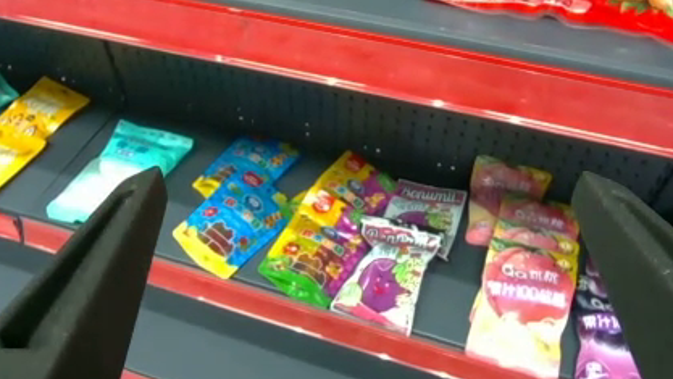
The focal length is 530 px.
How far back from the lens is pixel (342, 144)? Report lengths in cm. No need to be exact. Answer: It's roughly 85 cm from the lens.
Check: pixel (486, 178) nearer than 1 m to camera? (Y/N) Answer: Y.
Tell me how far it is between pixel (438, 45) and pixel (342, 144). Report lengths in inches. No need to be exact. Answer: Around 20 in, point to point.
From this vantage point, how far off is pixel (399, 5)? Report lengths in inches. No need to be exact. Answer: Pixel (399, 5) sits about 15 in away.
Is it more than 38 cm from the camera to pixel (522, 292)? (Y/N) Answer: Y.
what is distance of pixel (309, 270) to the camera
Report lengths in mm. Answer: It's about 680 mm away.
